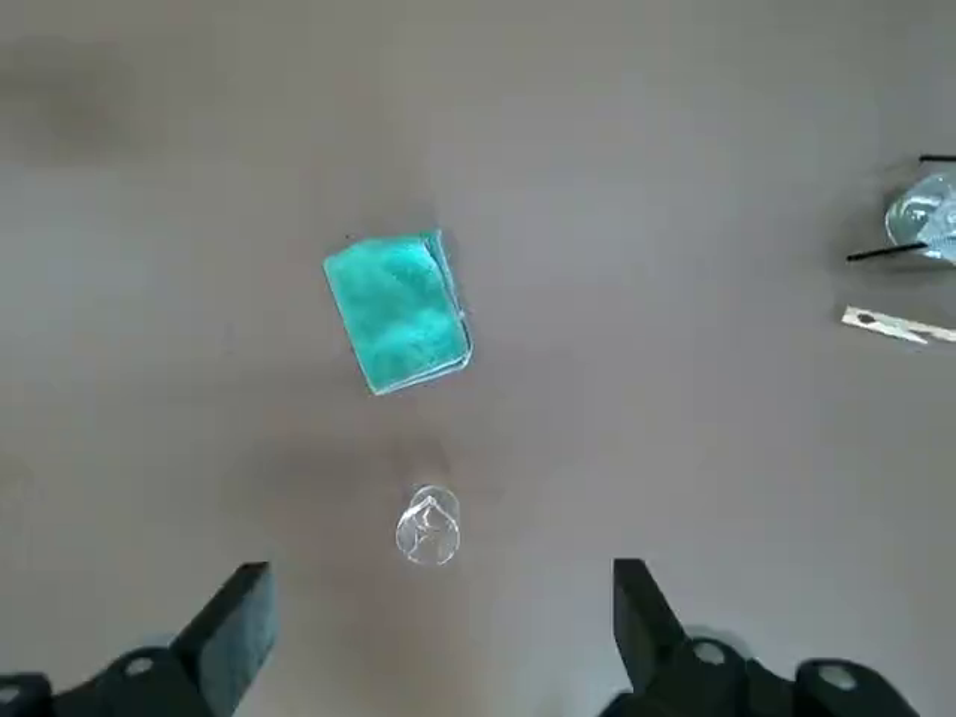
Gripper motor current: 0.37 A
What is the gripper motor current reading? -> 0.37 A
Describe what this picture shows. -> A folded teal cloth, a small clear glass-like object, a wooden clothespin and a partly visible clear container with black sticks lie on a plain greyish-brown surface, with two black gripper fingers at the bottom.
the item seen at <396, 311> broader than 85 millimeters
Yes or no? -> yes
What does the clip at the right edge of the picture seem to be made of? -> It seems to be made of light-coloured wood.
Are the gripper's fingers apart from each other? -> Yes, there is a wide gap between the fingers.
